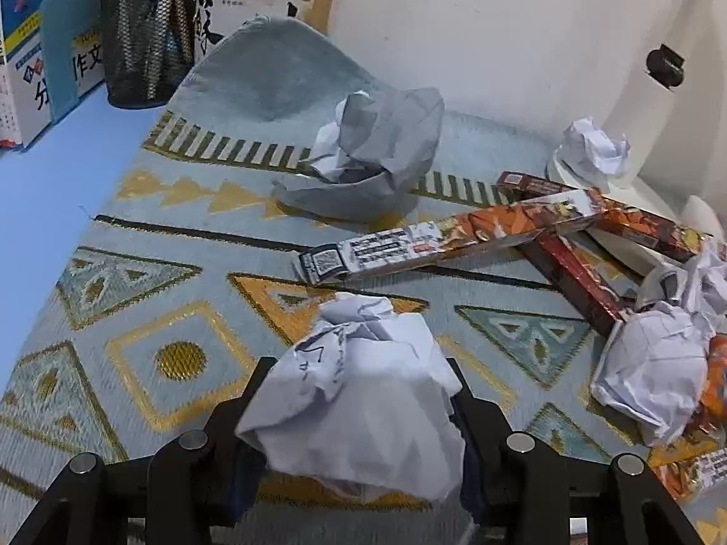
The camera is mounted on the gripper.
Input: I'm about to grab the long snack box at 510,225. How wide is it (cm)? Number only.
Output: 1.8
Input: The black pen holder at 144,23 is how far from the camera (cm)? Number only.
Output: 18.8
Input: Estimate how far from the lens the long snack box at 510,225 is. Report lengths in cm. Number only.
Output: 17.2
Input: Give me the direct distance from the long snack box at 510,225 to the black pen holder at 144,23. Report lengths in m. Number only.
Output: 0.262
